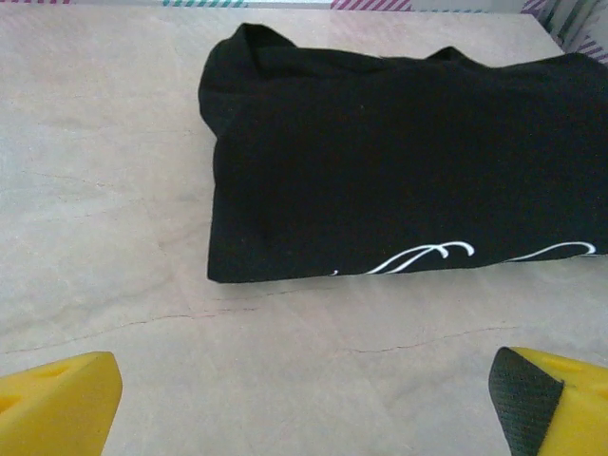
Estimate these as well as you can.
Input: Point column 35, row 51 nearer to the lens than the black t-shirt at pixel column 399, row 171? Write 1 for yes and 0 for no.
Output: 0
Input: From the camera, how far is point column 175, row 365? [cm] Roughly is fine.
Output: 16 cm
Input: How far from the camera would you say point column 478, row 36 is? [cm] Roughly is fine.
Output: 35 cm
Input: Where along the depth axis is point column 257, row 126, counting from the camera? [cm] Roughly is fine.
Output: 17 cm
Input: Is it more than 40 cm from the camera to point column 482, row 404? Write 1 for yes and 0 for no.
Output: 0
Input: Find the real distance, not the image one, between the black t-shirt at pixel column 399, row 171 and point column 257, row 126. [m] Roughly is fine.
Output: 0.07 m
